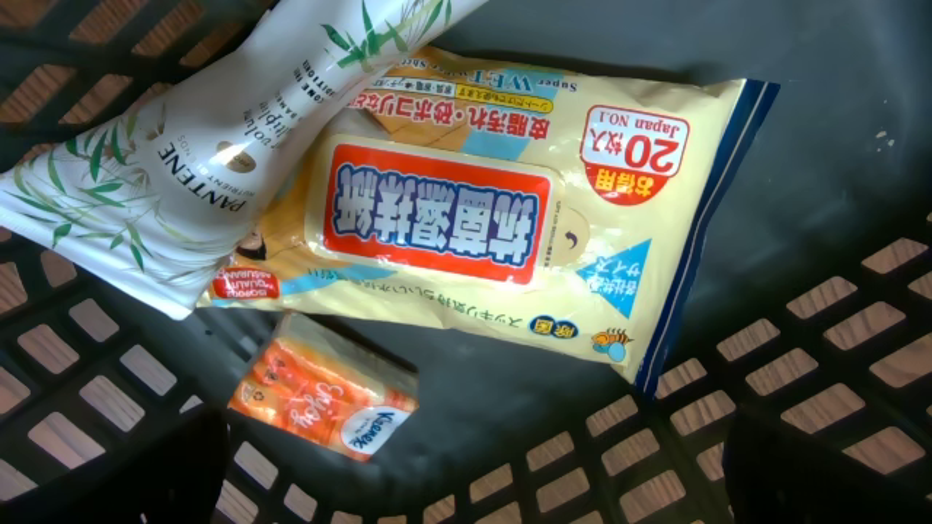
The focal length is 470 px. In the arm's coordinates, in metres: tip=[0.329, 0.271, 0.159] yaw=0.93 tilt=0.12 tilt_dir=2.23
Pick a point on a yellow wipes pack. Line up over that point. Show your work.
Yellow wipes pack: at (481, 219)
Going straight down, the gripper lands at: (458, 270)
Gap right in the picture ≈ 0.009 m
Gap up in the picture ≈ 0.020 m
Picture right, in the arm's axes = (cos(yaw), sin(yaw)) = (cos(0.93), sin(0.93)) = (0.598, 0.802)
Picture up, in the arm's axes = (-sin(yaw), cos(yaw)) = (-0.802, 0.598)
Move = gap right × picture right + gap up × picture up = 0.009 × (0.598, 0.802) + 0.020 × (-0.802, 0.598) = (-0.011, 0.019) m
New position = tip + move = (0.329, 0.271) + (-0.011, 0.019) = (0.318, 0.290) m
Length of the move = √((-0.011)² + 0.019²) = 0.022 m
Already lined up (within 0.02 m)? 0.022 ≥ 0.02, so no
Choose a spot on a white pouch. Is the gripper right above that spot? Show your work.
White pouch: at (219, 131)
Going straight down, the gripper lands at: (458, 270)
Gap right in the picture ≈ -0.071 m
Gap up in the picture ≈ 0.053 m
Picture right, in the arm's axes = (cos(yaw), sin(yaw)) = (cos(0.93), sin(0.93)) = (0.598, 0.802)
Picture up, in the arm's axes = (-sin(yaw), cos(yaw)) = (-0.802, 0.598)
Move = gap right × picture right + gap up × picture up = -0.071 × (0.598, 0.802) + 0.053 × (-0.802, 0.598) = (-0.085, -0.025) m
New position = tip + move = (0.329, 0.271) + (-0.085, -0.025) = (0.244, 0.246) m
Length of the move = √((-0.085)² + (-0.025)²) = 0.089 m
Lined up (within 0.02 m)? 0.089 ≥ 0.02, so no
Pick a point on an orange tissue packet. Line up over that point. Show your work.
Orange tissue packet: at (324, 392)
Going straight down, the gripper lands at: (458, 270)
Gap right in the picture ≈ -0.060 m
Gap up in the picture ≈ -0.063 m
Picture right, in the arm's axes = (cos(yaw), sin(yaw)) = (cos(0.93), sin(0.93)) = (0.598, 0.802)
Picture up, in the arm's axes = (-sin(yaw), cos(yaw)) = (-0.802, 0.598)
Move = gap right × picture right + gap up × picture up = -0.060 × (0.598, 0.802) + (-0.063) × (-0.802, 0.598) = (0.015, -0.086) m
New position = tip + move = (0.329, 0.271) + (0.015, -0.086) = (0.344, 0.185) m
Length of the move = √(0.015² + (-0.086)²) = 0.087 m
Already lined up (within 0.02 m)? 0.087 ≥ 0.02, so no
